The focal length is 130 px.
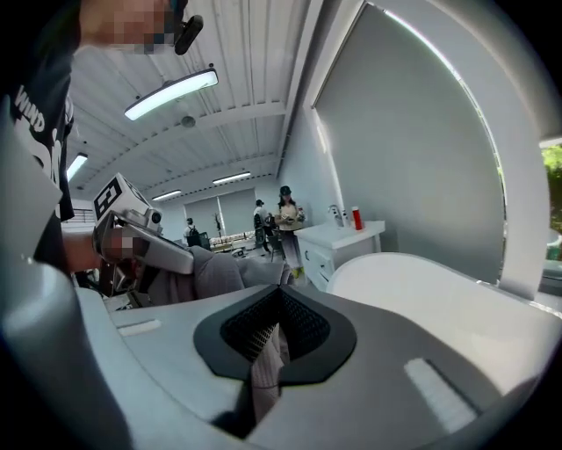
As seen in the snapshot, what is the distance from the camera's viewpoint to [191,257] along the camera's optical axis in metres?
0.13

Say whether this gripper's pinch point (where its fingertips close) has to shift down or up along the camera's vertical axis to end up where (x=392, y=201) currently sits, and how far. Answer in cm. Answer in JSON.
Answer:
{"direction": "up", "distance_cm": 19.8}

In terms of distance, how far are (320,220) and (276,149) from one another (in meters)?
2.49

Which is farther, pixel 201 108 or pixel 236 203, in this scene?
pixel 236 203

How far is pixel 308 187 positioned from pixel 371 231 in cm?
162.4

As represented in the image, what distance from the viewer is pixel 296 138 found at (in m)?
2.26

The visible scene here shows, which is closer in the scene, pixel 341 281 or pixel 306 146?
pixel 341 281

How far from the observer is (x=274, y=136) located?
277.8 centimetres

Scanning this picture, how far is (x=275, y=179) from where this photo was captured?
14.418ft

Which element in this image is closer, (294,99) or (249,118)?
(294,99)

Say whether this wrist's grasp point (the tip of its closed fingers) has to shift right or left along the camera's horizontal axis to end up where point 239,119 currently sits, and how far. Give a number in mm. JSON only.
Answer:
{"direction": "left", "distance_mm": 645}

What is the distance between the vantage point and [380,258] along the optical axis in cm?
67.3

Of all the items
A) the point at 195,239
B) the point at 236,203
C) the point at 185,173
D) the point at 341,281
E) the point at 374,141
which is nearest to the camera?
the point at 341,281

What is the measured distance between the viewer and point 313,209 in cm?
234.5

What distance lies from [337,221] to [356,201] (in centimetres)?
32.1

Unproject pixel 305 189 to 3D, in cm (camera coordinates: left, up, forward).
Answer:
(-47.0, 58.7, 250.4)

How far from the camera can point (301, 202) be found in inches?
115.24

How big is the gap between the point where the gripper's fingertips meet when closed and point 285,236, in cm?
199.9

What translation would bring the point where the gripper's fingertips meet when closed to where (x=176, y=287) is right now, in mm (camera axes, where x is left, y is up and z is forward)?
(115, -27, 14)

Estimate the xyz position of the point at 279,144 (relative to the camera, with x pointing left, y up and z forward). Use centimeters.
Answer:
(3.4, 181.3, 293.1)

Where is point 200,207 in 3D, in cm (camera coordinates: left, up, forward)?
(267.5, 38.5, 396.5)

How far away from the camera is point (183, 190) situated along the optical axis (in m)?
3.72

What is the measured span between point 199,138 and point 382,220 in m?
3.18

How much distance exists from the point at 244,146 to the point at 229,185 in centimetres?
160.8

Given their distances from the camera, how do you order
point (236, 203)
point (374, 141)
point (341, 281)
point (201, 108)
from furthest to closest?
point (236, 203) → point (201, 108) → point (374, 141) → point (341, 281)

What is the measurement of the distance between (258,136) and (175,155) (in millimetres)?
1924

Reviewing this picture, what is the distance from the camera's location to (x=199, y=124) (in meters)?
1.60
